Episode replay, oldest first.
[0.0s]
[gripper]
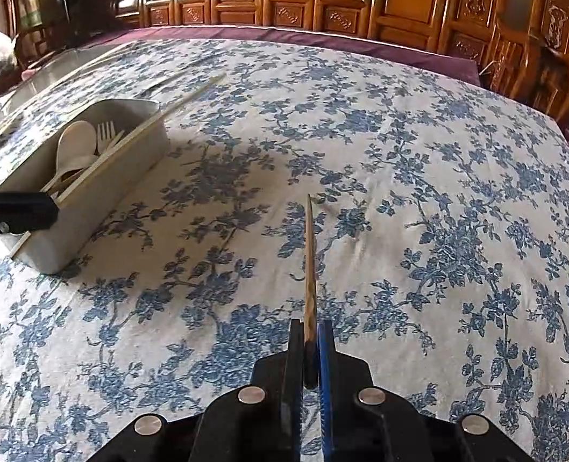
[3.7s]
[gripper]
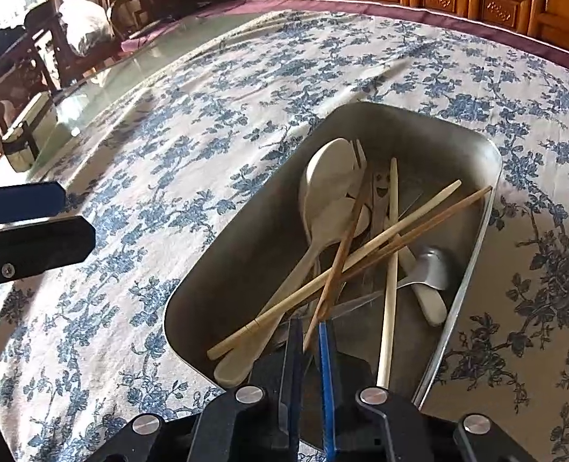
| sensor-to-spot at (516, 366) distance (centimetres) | 14.4 |
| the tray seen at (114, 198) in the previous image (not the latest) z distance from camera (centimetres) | 29.1 |
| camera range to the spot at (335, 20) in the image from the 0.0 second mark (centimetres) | 109.1 |
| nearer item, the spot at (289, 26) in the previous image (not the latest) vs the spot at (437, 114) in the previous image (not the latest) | spot at (437, 114) in the previous image (not the latest) |
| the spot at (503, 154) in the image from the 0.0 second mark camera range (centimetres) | 36.2 |
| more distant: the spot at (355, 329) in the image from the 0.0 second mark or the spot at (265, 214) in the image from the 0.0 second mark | spot at (265, 214) in the image from the 0.0 second mark |
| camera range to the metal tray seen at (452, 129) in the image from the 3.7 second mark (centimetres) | 19.8 |
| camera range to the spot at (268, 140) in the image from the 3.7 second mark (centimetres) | 30.8 |
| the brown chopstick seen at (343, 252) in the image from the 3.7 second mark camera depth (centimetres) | 17.1 |
